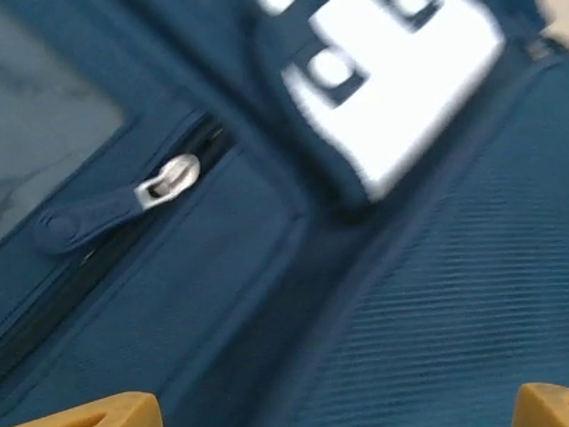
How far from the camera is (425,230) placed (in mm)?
175

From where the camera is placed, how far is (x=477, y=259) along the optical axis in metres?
0.177

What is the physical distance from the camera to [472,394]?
0.161 m

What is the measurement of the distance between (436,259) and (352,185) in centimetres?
3.8

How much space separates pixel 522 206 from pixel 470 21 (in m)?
0.088

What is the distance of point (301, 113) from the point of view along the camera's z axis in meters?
0.187

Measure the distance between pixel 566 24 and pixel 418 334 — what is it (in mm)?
349

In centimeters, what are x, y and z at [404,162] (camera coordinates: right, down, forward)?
(4.3, -1.9, 19.5)

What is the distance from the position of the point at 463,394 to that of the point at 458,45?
140 millimetres

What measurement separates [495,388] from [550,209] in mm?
72

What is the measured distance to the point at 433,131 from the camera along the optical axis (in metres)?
0.203

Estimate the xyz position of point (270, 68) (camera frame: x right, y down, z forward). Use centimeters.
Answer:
(-0.5, -5.0, 18.9)

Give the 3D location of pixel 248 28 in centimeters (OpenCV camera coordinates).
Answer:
(-1.3, -6.6, 19.7)

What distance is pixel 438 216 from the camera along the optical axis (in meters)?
0.178

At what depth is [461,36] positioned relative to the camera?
0.223 meters

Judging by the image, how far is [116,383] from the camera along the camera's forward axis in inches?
6.25

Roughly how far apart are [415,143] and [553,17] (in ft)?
0.924

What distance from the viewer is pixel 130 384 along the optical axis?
6.28 inches
